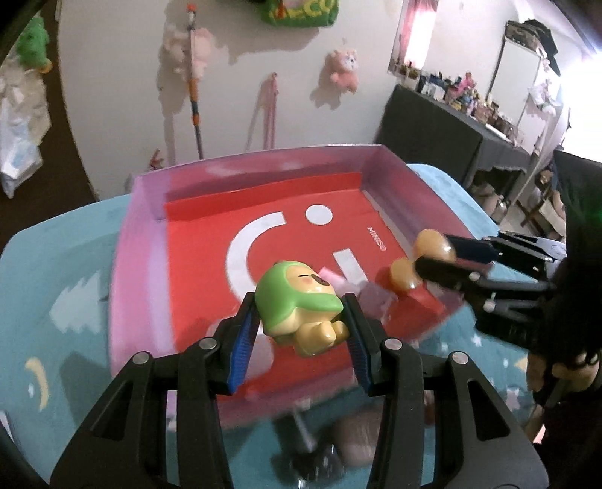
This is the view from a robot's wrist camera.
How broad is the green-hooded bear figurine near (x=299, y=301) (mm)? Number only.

35

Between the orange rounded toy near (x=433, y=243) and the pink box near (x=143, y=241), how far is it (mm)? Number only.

254

